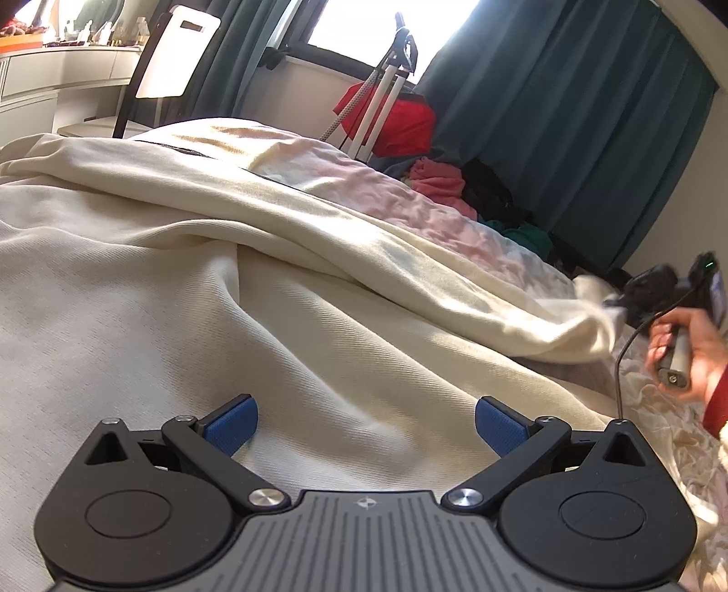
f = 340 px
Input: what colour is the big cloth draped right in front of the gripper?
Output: cream / off-white
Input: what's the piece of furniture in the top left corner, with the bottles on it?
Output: white dressing table
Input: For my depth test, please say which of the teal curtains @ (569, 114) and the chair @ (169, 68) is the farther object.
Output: The teal curtains
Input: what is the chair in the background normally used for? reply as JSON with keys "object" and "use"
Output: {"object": "chair", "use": "sitting on"}
